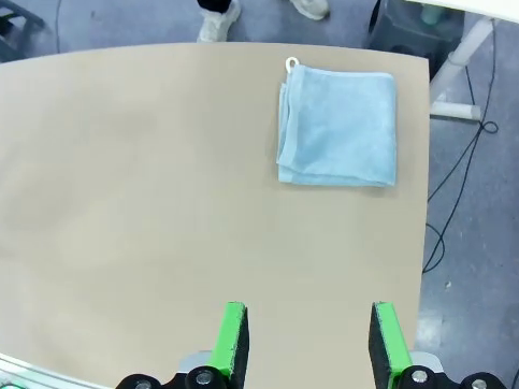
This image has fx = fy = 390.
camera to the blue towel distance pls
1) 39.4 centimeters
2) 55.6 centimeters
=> 2
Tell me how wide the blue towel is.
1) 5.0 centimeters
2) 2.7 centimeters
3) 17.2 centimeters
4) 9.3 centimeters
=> 3
